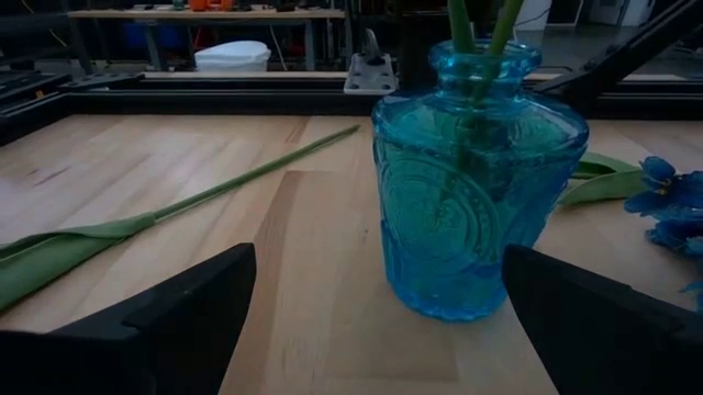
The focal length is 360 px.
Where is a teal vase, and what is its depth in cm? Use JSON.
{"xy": [479, 143], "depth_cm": 10.0}
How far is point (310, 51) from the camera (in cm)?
247.9
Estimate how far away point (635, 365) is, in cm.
6.4
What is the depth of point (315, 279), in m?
0.16
